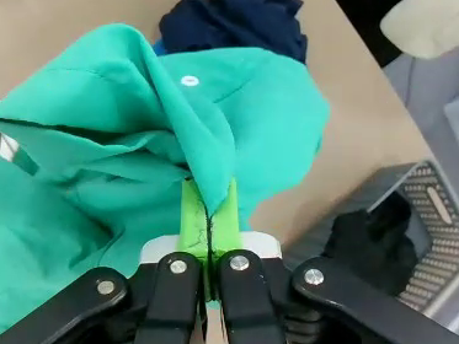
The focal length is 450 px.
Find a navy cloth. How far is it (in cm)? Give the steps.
Pixel: (236, 17)
Endpoints: (163, 17), (299, 26)
Apparent size = sqrt((299 - 163)**2 + (26 - 17)**2) = 136 px
Actual size ~ 20.5 cm
Distance from the camera = focal length * actual size / apparent size = 450 * 20.5 / 136 = 67.8 cm
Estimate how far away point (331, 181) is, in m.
0.765
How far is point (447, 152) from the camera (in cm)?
191.2
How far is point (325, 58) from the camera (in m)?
0.794
